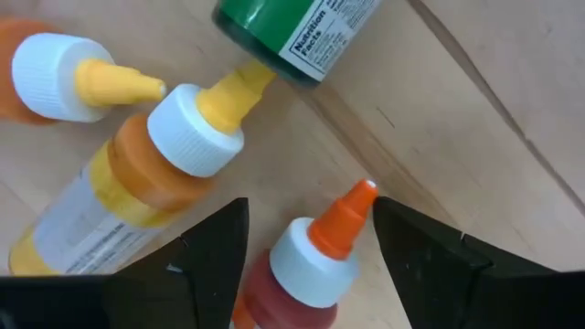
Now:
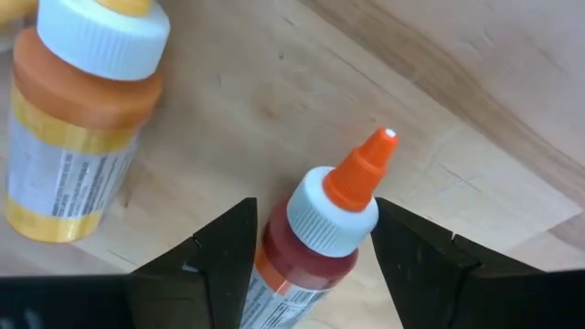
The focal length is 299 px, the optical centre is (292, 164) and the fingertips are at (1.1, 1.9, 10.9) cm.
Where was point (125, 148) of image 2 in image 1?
[161, 228]
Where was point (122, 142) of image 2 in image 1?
[161, 222]
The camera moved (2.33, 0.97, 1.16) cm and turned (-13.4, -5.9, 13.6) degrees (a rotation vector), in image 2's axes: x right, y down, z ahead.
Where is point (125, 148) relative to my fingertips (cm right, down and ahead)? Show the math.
In image 1: (161, 228)
Lens distortion: small
With the camera's turn undone = (161, 228) rotated by (13.4, 5.9, -13.6) degrees = (209, 180)
Shift in x = 209 - 125 = 84 px
Pixels from centre = 209 - 292 = -83 px
Depth = (focal length × move right - pixels from centre × move ahead) / shift = (299 × 2.33 - (-83) × 1.16) / 84 = (696.67 - (-96.28)) / 84 = 792.95 / 84 = 9.4 cm
Right of the camera = (x - centre x) × depth / focal length = (125 - 292) × 9.4 / 299 = -5.3 cm
Down from the camera = (y - centre y) × depth / focal length = (148 - 164) × 9.4 / 299 = -0.5 cm
From the fingertips = (right, down, depth) - fingertips = (-5.3, -0.5, 9.4) - (1.1, 1.9, 10.9) = (-6.4, -2.4, -1.5) cm
Between the fingers? no
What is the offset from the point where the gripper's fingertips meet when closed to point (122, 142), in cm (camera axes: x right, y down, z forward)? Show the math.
In image 1: (161, 222)
Lens distortion: small
With the camera's turn undone = (161, 222) rotated by (13.4, 5.9, -13.6) degrees = (207, 175)
Shift in x = 207 - 122 = 85 px
Pixels from centre = 207 - 292 = -85 px
Depth = (focal length × move right - pixels from centre × move ahead) / shift = (299 × 2.33 - (-85) × 1.16) / 85 = (696.67 - (-98.6)) / 85 = 795.27 / 85 = 9.4 cm
Right of the camera = (x - centre x) × depth / focal length = (122 - 292) × 9.4 / 299 = -5.3 cm
Down from the camera = (y - centre y) × depth / focal length = (142 - 164) × 9.4 / 299 = -0.7 cm
From the fingertips = (right, down, depth) - fingertips = (-5.3, -0.7, 9.4) - (1.1, 1.9, 10.9) = (-6.4, -2.6, -1.5) cm
Between the fingers? no
